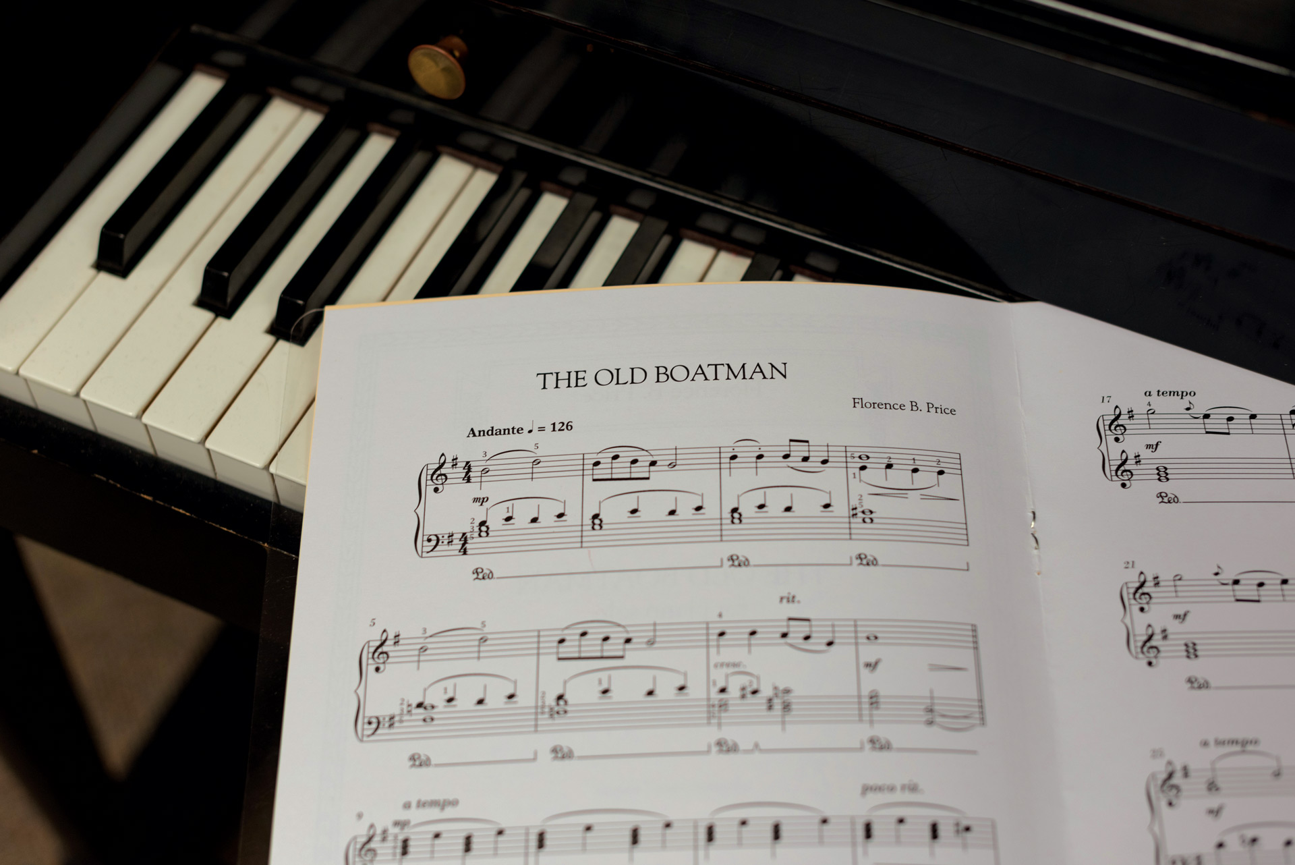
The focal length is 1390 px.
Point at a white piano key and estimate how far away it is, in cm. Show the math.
Pixel: (177, 311)
Edges: (101, 432), (303, 112)
Size in the image = sqrt((303 - 101)^2 + (432 - 112)^2) = 378 px
Actual size: about 13.5 cm
Distance = focal length * actual size / size in the image = 1390 * 13.5 / 378 = 49.6 cm
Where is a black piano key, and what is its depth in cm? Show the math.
Pixel: (350, 239)
Edges: (280, 337), (417, 140)
Size in the image = sqrt((417 - 280)^2 + (337 - 140)^2) = 240 px
Actual size: about 8.7 cm
Distance = focal length * actual size / size in the image = 1390 * 8.7 / 240 = 50.4 cm
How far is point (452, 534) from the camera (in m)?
0.430
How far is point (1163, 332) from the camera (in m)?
0.469
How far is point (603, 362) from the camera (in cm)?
44.8
